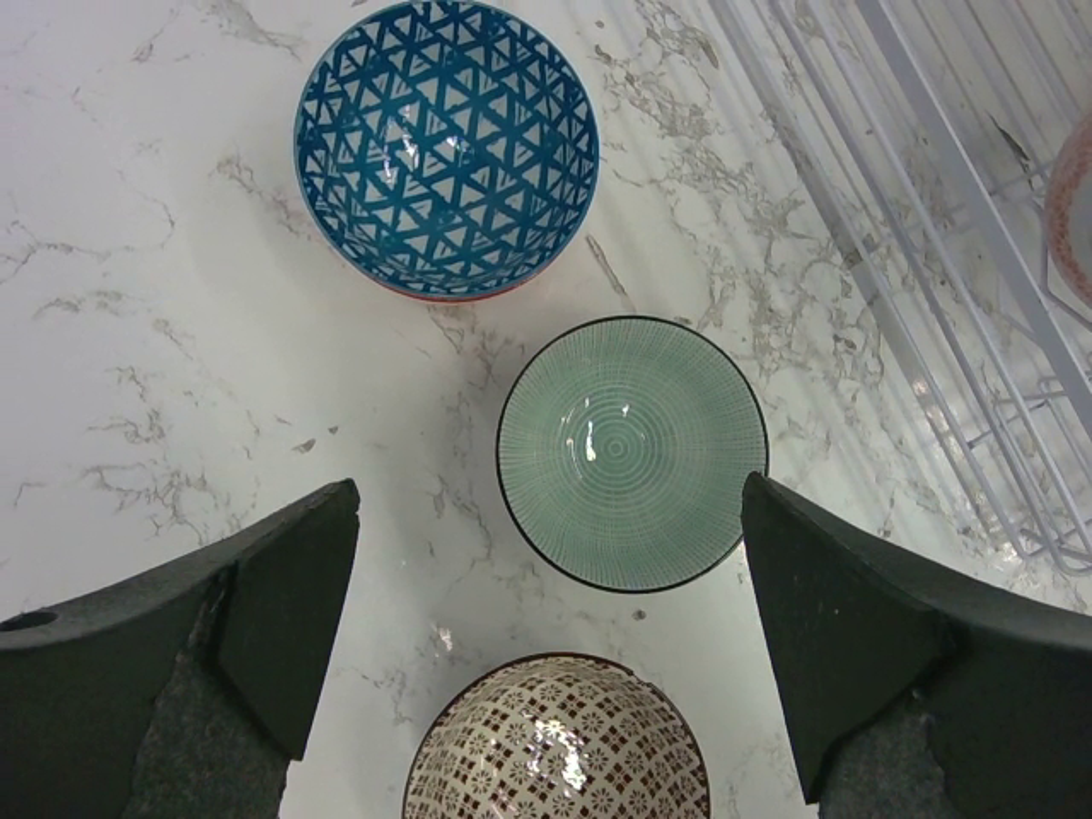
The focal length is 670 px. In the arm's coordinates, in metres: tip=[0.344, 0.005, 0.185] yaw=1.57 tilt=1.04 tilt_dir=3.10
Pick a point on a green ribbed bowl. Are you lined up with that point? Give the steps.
Green ribbed bowl: pixel (632, 439)
Spot straight below the gripper: (533, 508)
Gap right in the image ≈ 0.048 m
Gap up in the image ≈ 0.033 m
Image right, in the arm's axes = (cos(yaw), sin(yaw)) = (cos(1.57), sin(1.57)) = (0.001, 1.000)
Image up, in the arm's axes = (-sin(yaw), cos(yaw)) = (-1.000, 0.001)
Move = gap right × image right + gap up × image up = 0.048 × (0.001, 1.000) + 0.033 × (-1.000, 0.001) = (-0.033, 0.048) m
Goal = tip + move = (0.344, 0.005) + (-0.033, 0.048) = (0.311, 0.053) m
Distance to move = √((-0.033)² + 0.048²) = 0.058 m
Lined up (within 0.02 m)? 0.058 ≥ 0.02, so no
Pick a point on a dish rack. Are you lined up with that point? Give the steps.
Dish rack: pixel (930, 178)
Spot straight below the gripper: (533, 508)
Gap right in the image ≈ 0.222 m
Gap up in the image ≈ 0.179 m
Image right, in the arm's axes = (cos(yaw), sin(yaw)) = (cos(1.57), sin(1.57)) = (0.001, 1.000)
Image up, in the arm's axes = (-sin(yaw), cos(yaw)) = (-1.000, 0.001)
Move = gap right × image right + gap up × image up = 0.222 × (0.001, 1.000) + 0.179 × (-1.000, 0.001) = (-0.179, 0.222) m
Goal = tip + move = (0.344, 0.005) + (-0.179, 0.222) = (0.165, 0.227) m
Distance to move = √((-0.179)² + 0.222²) = 0.285 m
Lined up (within 0.02 m)? 0.285 ≥ 0.02, so no
